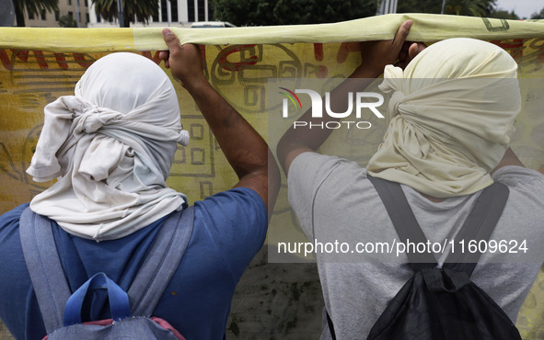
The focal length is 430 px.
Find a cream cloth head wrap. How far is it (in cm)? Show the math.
Pixel: (109, 151)
Edges: (82, 235), (139, 55)
Span in pixels = √((139 − 82)² + (235 − 55)²) = 189 px
Real span ≈ 33.0 cm
Distance = focal length × real span / span in pixels = 430 × 33.0 / 189 = 75.1 cm
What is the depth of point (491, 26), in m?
0.995
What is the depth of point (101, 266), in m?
0.723
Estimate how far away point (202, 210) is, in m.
0.792
